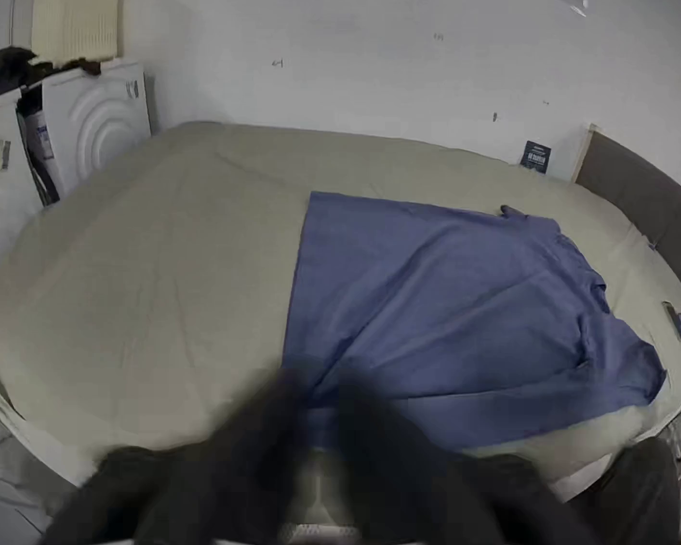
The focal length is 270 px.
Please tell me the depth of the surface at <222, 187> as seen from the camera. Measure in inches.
20.8 in.
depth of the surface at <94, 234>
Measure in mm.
373 mm.
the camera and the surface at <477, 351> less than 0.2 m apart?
No.
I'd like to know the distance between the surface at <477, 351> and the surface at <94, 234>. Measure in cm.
65.1 cm.
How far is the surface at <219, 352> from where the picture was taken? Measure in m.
0.271 m.
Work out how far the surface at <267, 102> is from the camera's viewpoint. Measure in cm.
98.4 cm.
